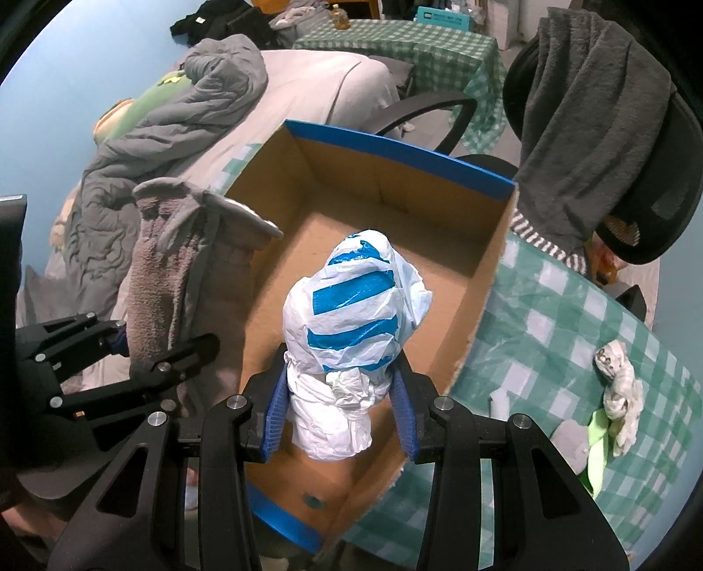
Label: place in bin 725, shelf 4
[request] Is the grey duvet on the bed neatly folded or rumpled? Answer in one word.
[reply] Rumpled
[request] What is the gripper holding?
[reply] a bunched-up white and blue plastic bag
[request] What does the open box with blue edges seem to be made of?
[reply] It seems to be made of cardboard.
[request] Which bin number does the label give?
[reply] bin 725
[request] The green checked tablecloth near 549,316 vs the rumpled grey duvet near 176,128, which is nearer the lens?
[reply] The green checked tablecloth.
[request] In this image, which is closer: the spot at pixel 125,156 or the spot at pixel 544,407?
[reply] The spot at pixel 544,407.
